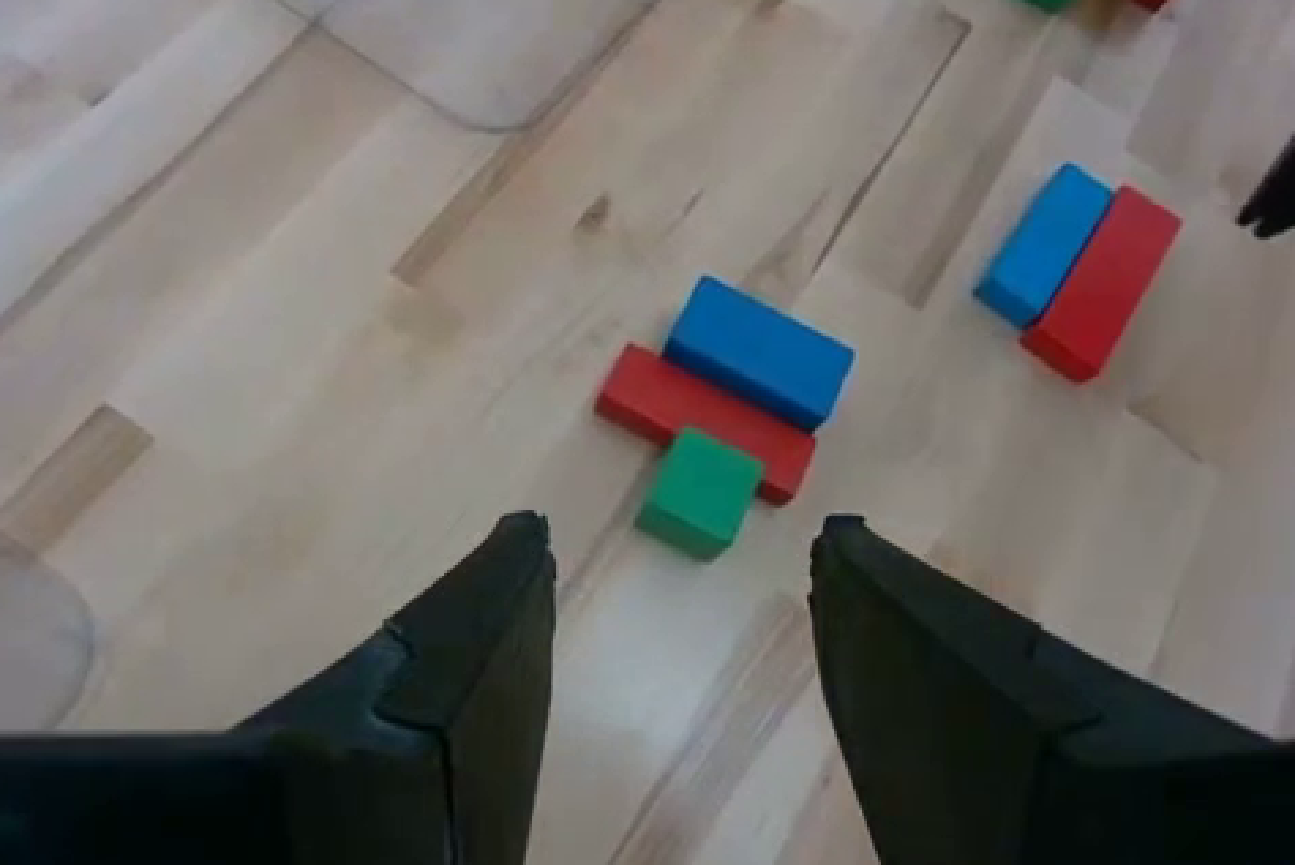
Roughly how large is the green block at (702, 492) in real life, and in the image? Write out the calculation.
Real size ≈ 3.5 cm
Edges: (677, 543), (725, 446)
Apparent size = sqrt((725 - 677)^2 + (543 - 446)^2) = 108 px
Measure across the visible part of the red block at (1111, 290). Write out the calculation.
Real size ≈ 2.9 cm
Edges: (1075, 266), (1136, 306)
Apparent size = sqrt((1136 - 1075)^2 + (306 - 266)^2) = 73 px
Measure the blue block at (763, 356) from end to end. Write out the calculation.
Real size ≈ 5.9 cm
Edges: (682, 314), (837, 394)
Apparent size = sqrt((837 - 682)^2 + (394 - 314)^2) = 174 px
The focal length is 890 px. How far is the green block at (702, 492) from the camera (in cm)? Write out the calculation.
Distance = focal length * real size / apparent size = 890 * 3.5 / 108 = 28.8 cm
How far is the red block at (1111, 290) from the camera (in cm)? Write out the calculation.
Distance = focal length * real size / apparent size = 890 * 2.9 / 73 = 35.4 cm
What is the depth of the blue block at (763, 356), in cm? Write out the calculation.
Distance = focal length * real size / apparent size = 890 * 5.9 / 174 = 30.2 cm
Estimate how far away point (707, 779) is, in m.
0.275
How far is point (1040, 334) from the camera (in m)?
0.340
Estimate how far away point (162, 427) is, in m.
0.292
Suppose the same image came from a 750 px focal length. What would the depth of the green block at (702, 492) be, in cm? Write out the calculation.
Distance = focal length * real size / apparent size = 750 * 3.5 / 108 = 24.3 cm
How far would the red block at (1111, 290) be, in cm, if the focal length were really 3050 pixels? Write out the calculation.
Distance = focal length * real size / apparent size = 3050 * 2.9 / 73 = 121.2 cm
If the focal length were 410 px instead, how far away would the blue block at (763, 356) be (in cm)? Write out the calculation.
Distance = focal length * real size / apparent size = 410 * 5.9 / 174 = 13.9 cm
